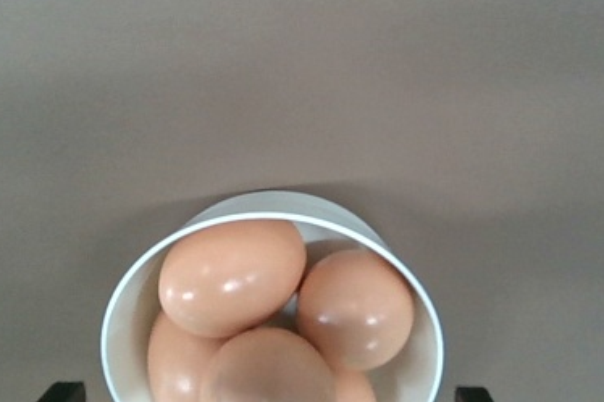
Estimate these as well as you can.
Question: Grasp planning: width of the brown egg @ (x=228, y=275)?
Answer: Looks like 4 centimetres.

